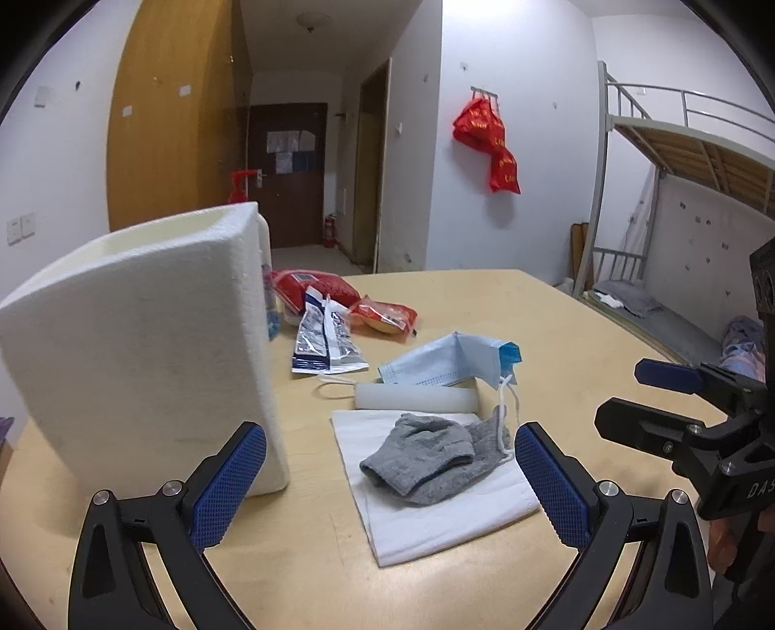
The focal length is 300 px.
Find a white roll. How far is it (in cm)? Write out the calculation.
Position in the image: (417, 400)
Opposite edges: (354, 395), (479, 402)
Size in the image = sqrt((479 - 354)^2 + (402 - 395)^2) = 125 px
Actual size ≈ 10.8 cm
Depth = focal length * actual size / size in the image = 300 * 10.8 / 125 = 25.9 cm
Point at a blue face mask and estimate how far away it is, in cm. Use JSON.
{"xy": [451, 359], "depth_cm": 28.4}
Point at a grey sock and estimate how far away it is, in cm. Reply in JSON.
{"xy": [429, 458], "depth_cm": 18.6}
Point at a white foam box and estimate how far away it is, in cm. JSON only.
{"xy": [141, 349], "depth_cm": 9.3}
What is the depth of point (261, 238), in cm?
35.6
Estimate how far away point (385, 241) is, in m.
2.29
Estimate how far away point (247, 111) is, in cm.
262.9
